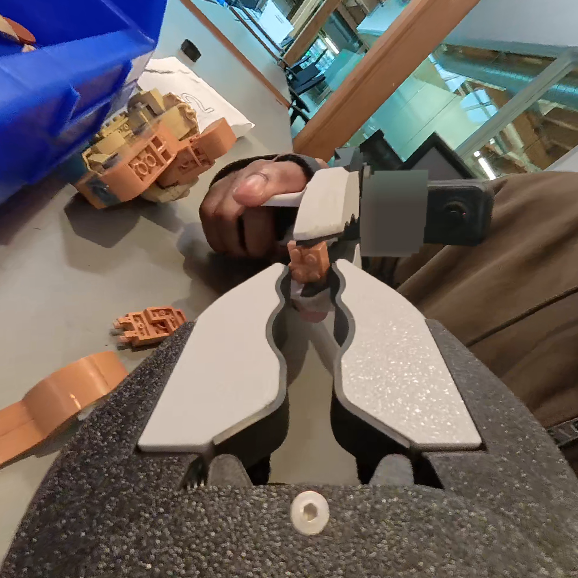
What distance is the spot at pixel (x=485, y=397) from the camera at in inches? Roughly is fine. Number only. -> 3
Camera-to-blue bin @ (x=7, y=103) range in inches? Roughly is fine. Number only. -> 4
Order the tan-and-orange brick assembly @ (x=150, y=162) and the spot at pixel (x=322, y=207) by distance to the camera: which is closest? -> spot at pixel (x=322, y=207)
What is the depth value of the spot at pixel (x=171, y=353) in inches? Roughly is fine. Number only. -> 3
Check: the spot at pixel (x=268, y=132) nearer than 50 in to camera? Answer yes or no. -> yes
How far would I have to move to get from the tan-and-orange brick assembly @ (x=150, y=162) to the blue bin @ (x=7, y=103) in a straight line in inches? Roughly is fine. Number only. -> 4
